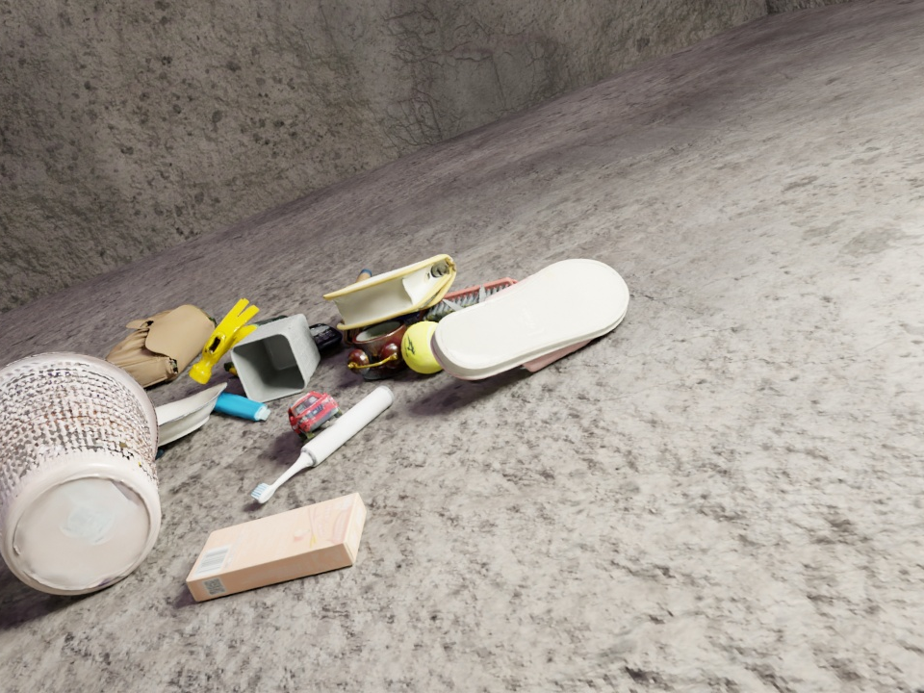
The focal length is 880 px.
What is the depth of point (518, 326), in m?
0.987
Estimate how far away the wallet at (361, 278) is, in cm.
135.0
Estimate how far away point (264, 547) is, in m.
0.798
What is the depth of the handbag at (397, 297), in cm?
122.8
